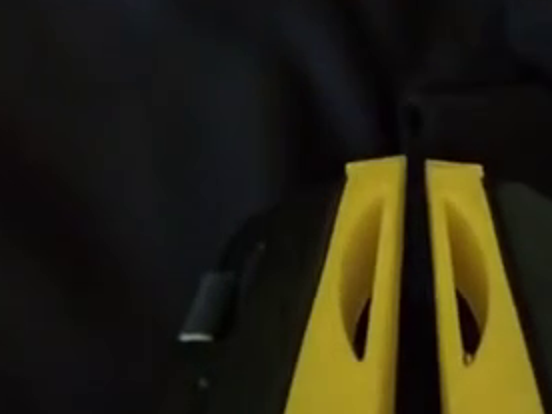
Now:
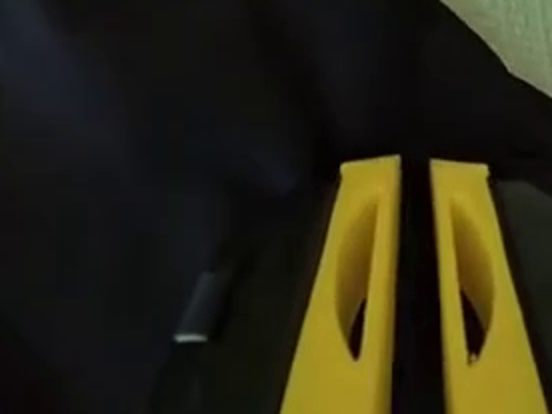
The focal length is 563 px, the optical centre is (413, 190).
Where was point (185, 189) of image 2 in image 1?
[226, 48]
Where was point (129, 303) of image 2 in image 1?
[175, 149]
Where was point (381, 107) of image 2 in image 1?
out of view
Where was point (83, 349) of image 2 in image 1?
[131, 191]
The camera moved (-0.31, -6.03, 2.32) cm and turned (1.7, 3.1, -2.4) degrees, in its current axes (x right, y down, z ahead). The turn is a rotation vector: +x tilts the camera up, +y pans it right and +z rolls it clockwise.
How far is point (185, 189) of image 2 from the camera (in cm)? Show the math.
In image 1: (226, 48)
Lens distortion: too large to triangulate
Depth ≈ 21.8 cm
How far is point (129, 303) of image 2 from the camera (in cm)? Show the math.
In image 1: (175, 149)
Lens distortion: too large to triangulate
Depth ≈ 20.5 cm
